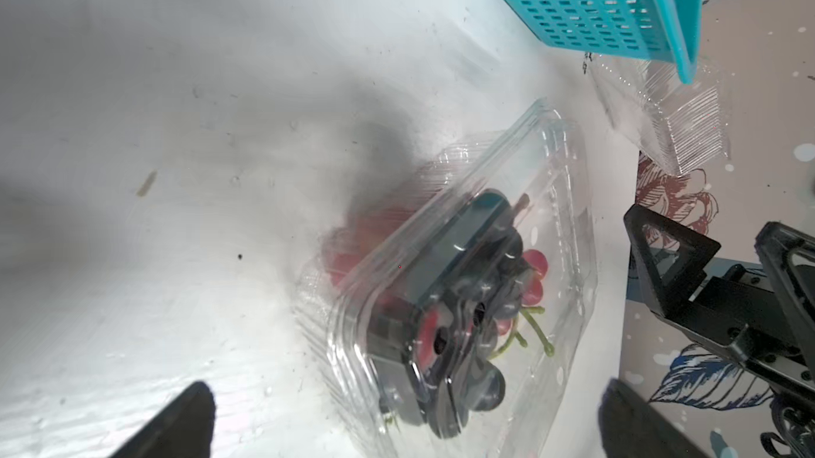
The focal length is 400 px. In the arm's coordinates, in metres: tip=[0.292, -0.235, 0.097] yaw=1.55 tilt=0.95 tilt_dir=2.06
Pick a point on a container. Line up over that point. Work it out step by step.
Container: pixel (447, 290)
Where the gripper would land: (235, 310)
Offset right in the image ≈ 0.044 m
Offset up in the image ≈ 0.009 m
Image right, in the arm's axes = (cos(yaw), sin(yaw)) = (cos(1.55), sin(1.55)) = (0.021, 1.000)
Image up, in the arm's axes = (-sin(yaw), cos(yaw)) = (-1.000, 0.021)
Move = offset right × image right + offset up × image up = 0.044 × (0.021, 1.000) + 0.009 × (-1.000, 0.021) = (-0.008, 0.044) m
Goal = tip + move = (0.292, -0.235) + (-0.008, 0.044) = (0.284, -0.191) m
Length of the move = √((-0.008)² + 0.044²) = 0.045 m
Lined up to begin with (within 0.02 m)? 0.045 ≥ 0.02, so no
